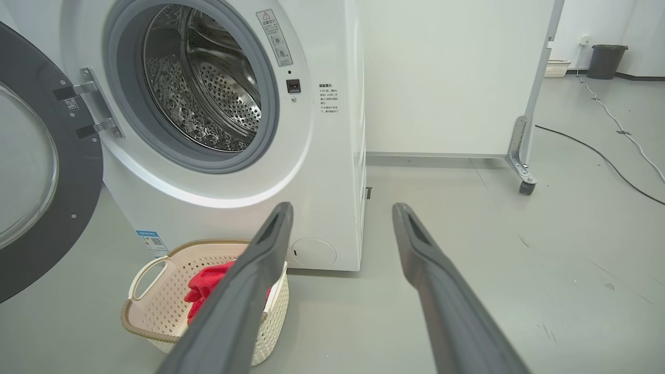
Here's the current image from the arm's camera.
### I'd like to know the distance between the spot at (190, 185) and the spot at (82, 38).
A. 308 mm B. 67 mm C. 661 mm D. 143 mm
A.

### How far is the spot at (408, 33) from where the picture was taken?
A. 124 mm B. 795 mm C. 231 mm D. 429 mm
B.

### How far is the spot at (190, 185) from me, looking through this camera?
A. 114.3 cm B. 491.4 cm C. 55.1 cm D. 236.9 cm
C.

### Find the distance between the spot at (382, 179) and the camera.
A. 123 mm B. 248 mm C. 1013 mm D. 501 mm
C.

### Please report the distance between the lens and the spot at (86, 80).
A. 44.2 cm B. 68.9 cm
A.

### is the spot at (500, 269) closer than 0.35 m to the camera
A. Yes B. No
B.

